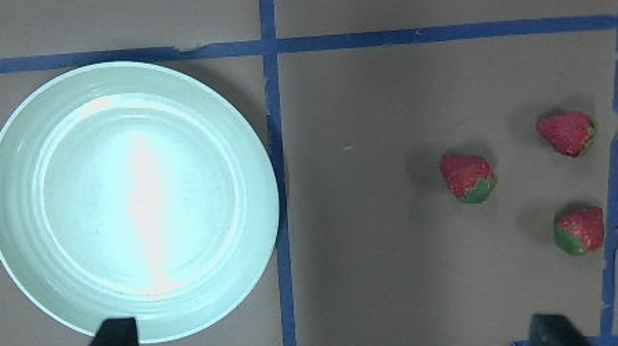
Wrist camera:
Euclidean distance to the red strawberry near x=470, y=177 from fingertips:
12 inches
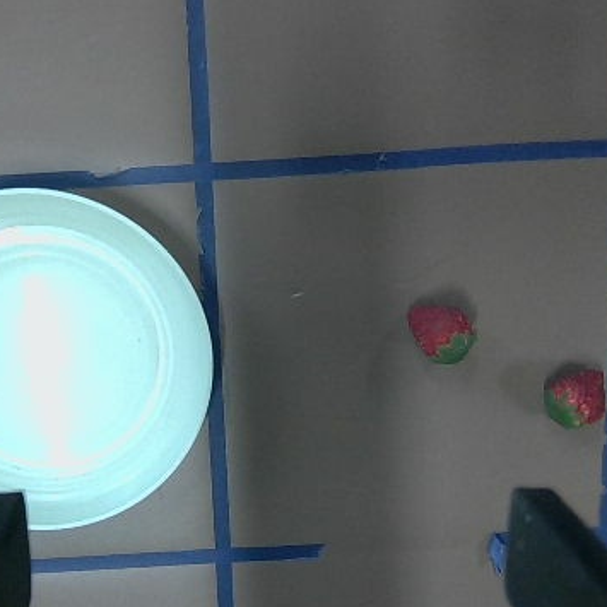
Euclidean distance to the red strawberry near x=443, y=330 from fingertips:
12 inches
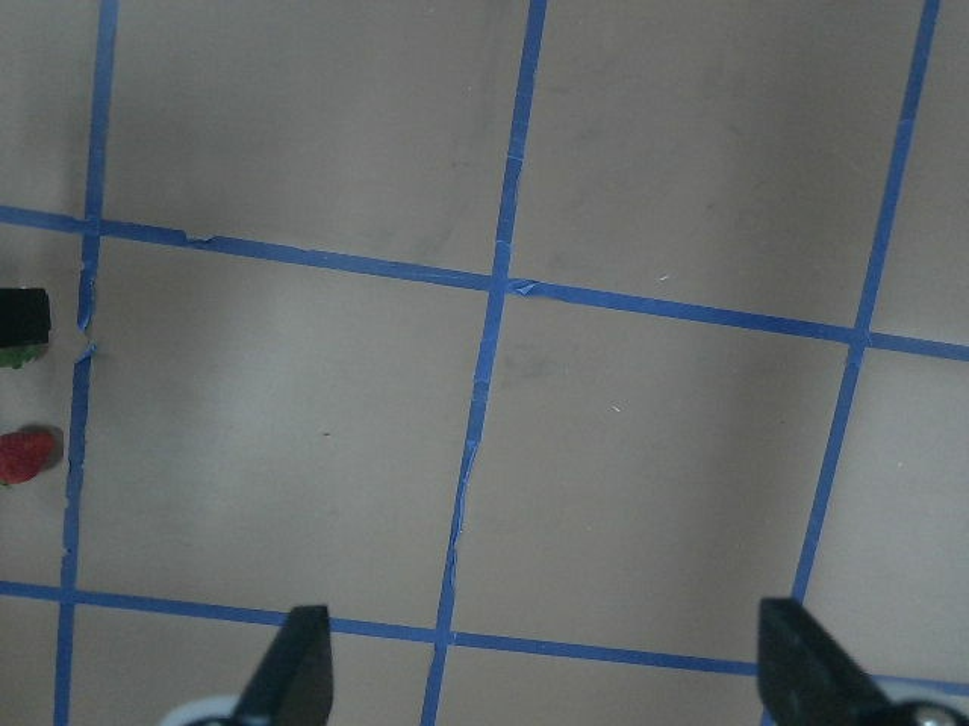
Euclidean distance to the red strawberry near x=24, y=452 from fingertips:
15 inches
